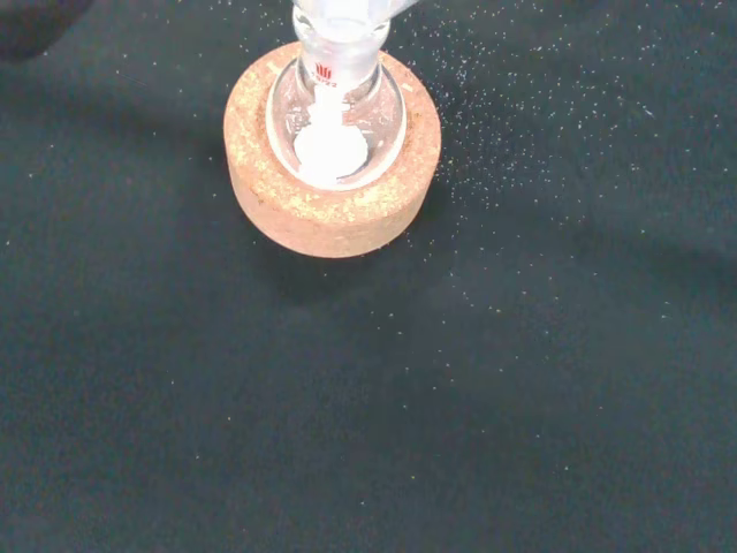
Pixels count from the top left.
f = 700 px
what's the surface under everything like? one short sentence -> It's a dark, nearly black surface with small white specks scattered on it.
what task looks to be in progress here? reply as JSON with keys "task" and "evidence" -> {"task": "adding white powder to a glass flask through a funnel", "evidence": "clear funnel-like piece in the flask neck, white solid inside the flask"}
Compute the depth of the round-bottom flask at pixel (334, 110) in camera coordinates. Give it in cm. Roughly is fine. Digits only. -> 23
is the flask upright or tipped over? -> upright
